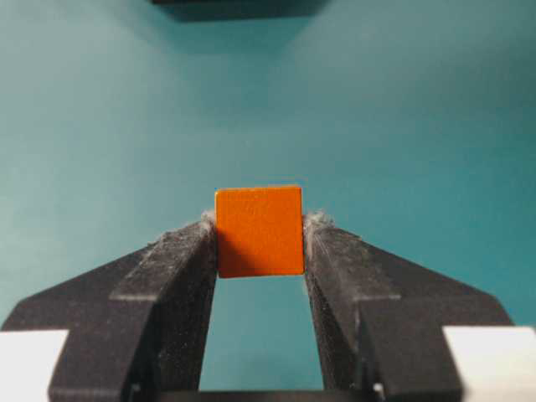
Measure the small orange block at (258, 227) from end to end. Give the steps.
Real size ≈ 2.4 cm
Opposite edges: (257, 187), (261, 274)
Size in the image = sqrt((261 - 257)^2 + (274 - 187)^2) = 87 px
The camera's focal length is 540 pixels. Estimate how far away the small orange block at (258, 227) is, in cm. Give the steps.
Distance from the camera = focal length * real size / size in the image = 540 * 2.4 / 87 = 14.9 cm
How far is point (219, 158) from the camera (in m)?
0.297
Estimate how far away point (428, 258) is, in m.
0.283
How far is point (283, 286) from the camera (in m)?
0.278
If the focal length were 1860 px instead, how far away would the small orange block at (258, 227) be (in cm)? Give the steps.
Distance from the camera = focal length * real size / size in the image = 1860 * 2.4 / 87 = 51.3 cm
